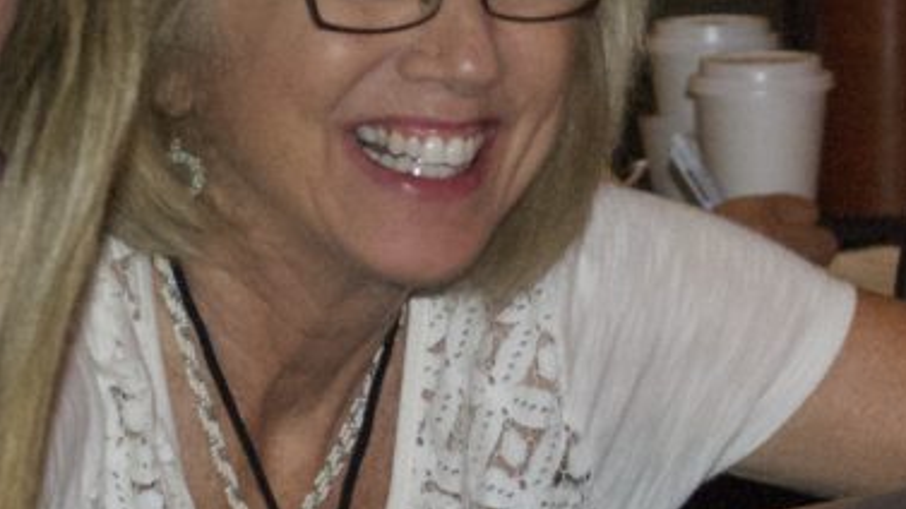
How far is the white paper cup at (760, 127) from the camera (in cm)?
313.7
